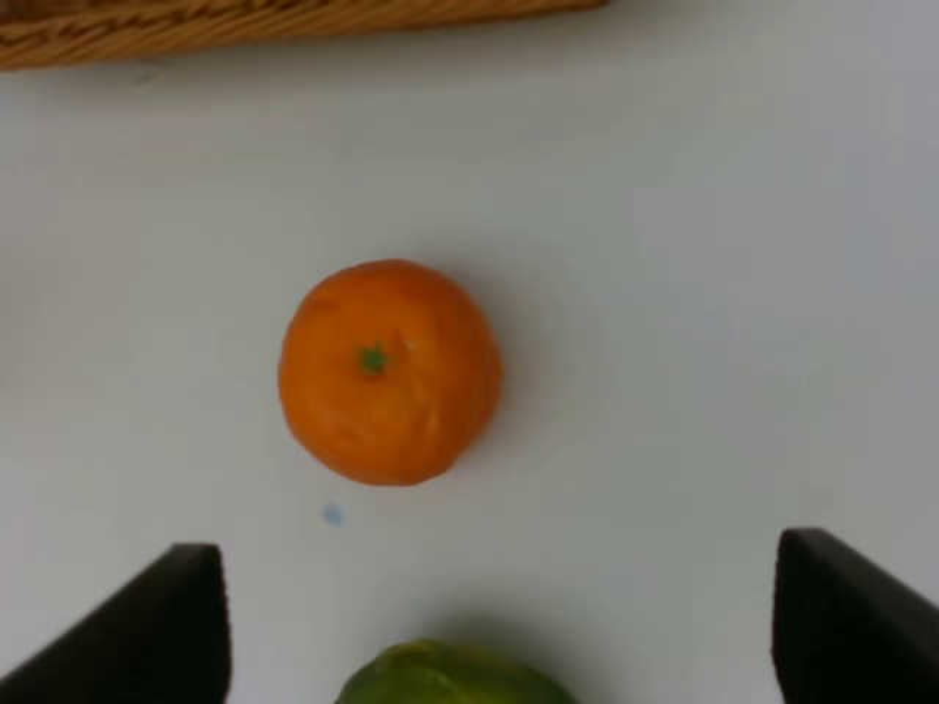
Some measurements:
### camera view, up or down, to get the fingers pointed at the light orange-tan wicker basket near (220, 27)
Up, in its own frame.

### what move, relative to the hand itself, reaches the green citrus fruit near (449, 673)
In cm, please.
It's 1.0cm to the left, 12.1cm down and 11.8cm forward.

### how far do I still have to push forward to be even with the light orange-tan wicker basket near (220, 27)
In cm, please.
Approximately 25.1cm.

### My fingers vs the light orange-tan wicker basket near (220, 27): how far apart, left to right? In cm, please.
9.5cm to the left, approximately.

